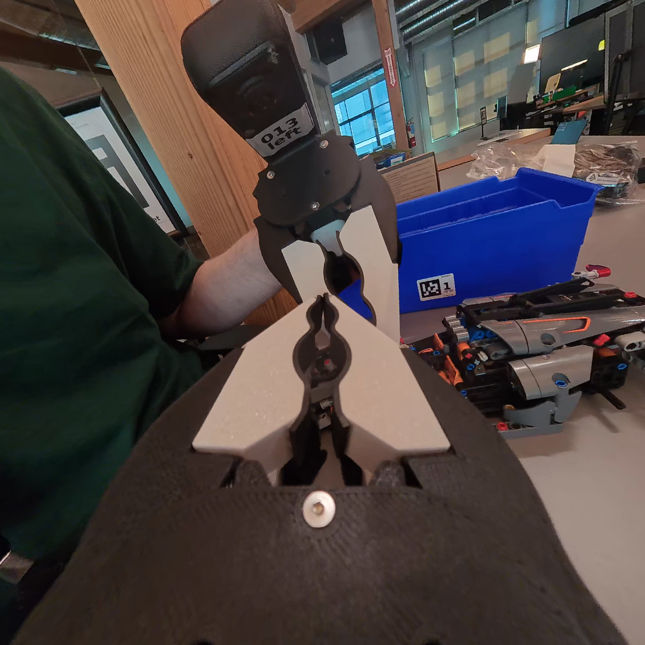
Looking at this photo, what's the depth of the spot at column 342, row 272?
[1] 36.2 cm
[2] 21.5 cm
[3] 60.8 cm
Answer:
[2] 21.5 cm
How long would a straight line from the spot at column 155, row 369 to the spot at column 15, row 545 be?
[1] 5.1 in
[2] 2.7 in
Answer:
[1] 5.1 in
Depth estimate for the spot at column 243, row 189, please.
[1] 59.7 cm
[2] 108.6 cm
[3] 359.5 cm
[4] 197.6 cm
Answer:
[1] 59.7 cm
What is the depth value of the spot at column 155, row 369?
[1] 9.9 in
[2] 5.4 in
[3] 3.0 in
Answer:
[1] 9.9 in
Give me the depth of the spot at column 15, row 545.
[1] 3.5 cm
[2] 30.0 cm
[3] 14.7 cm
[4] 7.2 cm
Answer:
[3] 14.7 cm
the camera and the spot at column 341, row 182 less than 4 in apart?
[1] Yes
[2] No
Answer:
[2] No
